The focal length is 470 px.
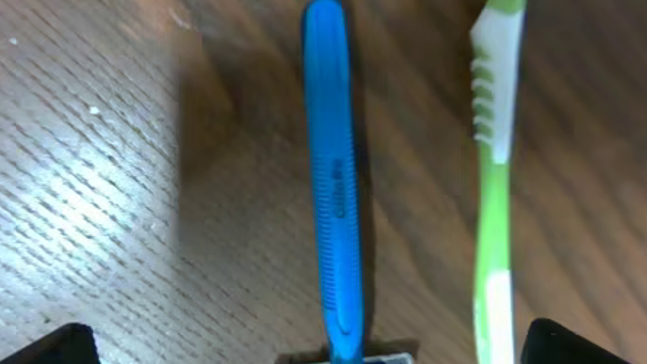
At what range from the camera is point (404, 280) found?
14.3 centimetres

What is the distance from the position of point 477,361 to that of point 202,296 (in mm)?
90

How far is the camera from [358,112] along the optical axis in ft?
0.418

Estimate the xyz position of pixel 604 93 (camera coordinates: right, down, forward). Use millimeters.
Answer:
(79, -25, 136)

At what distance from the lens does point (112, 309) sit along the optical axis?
0.434ft

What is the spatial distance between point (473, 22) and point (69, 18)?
0.102 m

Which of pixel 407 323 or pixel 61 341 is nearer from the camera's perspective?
pixel 61 341

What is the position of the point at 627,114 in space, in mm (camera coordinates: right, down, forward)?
(87, -19, 139)

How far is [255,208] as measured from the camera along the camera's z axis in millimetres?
130

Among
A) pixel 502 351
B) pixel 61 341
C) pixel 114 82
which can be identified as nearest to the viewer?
pixel 61 341

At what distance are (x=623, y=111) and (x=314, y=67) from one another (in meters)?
0.091

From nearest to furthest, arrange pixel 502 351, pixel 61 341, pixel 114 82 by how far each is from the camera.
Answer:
pixel 61 341, pixel 114 82, pixel 502 351

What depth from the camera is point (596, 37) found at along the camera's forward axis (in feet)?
0.431

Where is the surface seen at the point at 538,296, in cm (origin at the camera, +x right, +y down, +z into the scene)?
(6.7, 3.6, 15.1)

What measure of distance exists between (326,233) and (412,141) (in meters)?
0.036

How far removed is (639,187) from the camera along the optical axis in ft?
0.477

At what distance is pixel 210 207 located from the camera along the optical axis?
12.8 centimetres

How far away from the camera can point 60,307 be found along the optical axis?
130 mm

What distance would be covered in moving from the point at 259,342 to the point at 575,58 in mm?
121

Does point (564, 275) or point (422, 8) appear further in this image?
point (564, 275)

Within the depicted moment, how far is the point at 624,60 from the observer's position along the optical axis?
0.440 ft

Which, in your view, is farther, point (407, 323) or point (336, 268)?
point (407, 323)

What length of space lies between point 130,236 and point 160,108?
0.037 meters
